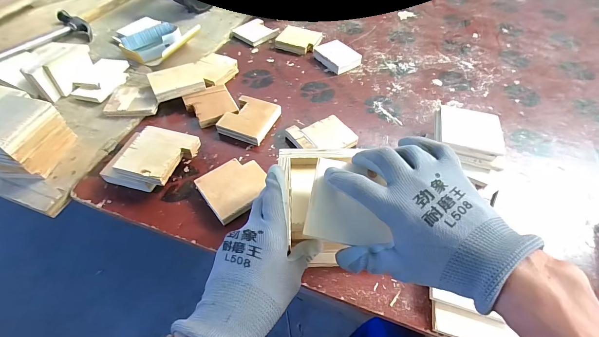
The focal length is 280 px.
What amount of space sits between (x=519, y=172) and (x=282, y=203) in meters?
0.40

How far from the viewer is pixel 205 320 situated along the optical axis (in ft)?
0.75

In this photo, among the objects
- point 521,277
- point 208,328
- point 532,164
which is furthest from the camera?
point 532,164

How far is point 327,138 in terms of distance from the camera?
1.521 feet

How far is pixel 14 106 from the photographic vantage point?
0.40m

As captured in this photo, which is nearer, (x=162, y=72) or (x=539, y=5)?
(x=162, y=72)

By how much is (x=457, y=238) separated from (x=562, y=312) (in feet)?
0.22

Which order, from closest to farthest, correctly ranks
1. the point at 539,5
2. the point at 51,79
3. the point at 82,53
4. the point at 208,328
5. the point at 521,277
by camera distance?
the point at 521,277 < the point at 208,328 < the point at 51,79 < the point at 82,53 < the point at 539,5

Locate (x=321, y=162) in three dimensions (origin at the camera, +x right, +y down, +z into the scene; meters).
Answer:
(0.025, -0.007, 0.310)

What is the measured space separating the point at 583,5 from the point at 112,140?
123.7 centimetres

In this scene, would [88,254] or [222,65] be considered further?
[88,254]

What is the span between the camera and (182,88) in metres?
0.52

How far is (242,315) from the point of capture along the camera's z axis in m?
0.23

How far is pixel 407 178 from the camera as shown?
237mm

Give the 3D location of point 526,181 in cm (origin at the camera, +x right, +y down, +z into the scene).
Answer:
(35.3, 2.1, 43.4)

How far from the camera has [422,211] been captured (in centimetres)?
21.7

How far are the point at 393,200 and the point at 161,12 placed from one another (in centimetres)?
81.5

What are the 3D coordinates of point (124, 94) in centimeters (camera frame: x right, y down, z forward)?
(-32.9, -13.9, 52.5)

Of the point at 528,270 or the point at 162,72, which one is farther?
the point at 162,72

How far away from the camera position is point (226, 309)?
9.03 inches

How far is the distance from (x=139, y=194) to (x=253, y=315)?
282mm

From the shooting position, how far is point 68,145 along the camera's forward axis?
45.5cm

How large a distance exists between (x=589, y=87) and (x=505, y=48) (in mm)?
183
